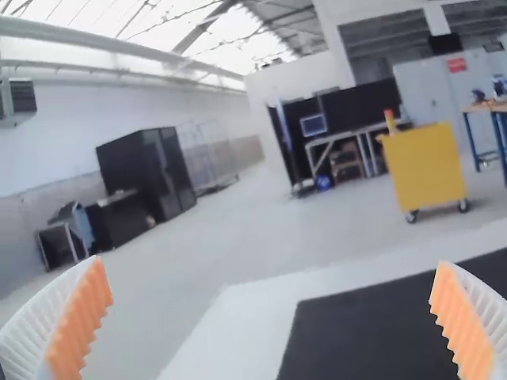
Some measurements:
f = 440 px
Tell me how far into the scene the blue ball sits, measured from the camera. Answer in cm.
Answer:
The depth is 700.6 cm.
